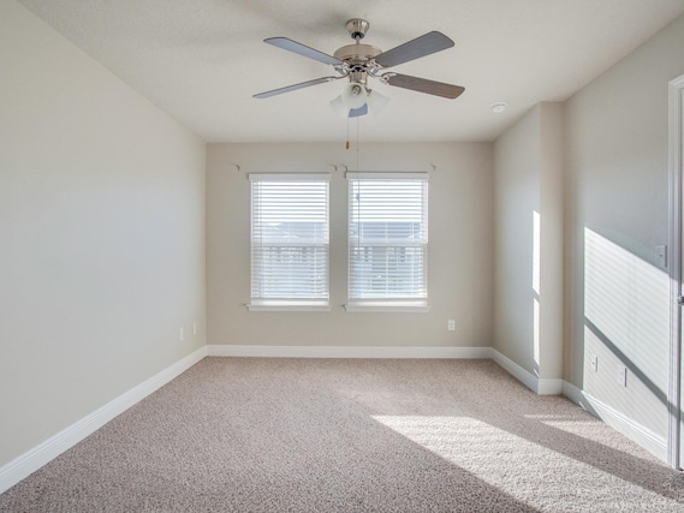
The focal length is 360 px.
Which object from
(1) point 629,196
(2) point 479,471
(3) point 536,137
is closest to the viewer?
(2) point 479,471

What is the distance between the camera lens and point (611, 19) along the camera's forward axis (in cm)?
202

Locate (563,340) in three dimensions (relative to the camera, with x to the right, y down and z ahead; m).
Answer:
(1.91, 0.73, 3.09)

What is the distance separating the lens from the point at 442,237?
4201 millimetres

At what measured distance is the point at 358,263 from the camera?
13.9ft

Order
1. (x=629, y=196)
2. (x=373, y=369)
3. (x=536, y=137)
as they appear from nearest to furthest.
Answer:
(x=629, y=196)
(x=536, y=137)
(x=373, y=369)

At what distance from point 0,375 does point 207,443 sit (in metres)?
1.15

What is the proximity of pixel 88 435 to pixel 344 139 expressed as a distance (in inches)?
138

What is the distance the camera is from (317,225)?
4262 mm

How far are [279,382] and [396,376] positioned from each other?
114cm

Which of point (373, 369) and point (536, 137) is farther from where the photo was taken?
point (373, 369)

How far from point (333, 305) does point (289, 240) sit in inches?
36.5

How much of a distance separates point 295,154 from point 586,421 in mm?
3733

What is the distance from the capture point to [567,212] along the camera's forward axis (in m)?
3.04

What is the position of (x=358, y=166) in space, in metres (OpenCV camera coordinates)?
(0.20, -1.05, 4.22)

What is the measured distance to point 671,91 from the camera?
6.73 ft

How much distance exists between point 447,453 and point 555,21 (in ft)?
8.55

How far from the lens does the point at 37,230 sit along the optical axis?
207 centimetres

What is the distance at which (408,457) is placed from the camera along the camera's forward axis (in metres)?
2.15

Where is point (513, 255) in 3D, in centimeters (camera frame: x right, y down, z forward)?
(175, -1, 365)

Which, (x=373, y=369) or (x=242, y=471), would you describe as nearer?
(x=242, y=471)

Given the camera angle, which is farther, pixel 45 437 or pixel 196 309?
pixel 196 309

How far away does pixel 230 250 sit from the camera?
14.1ft
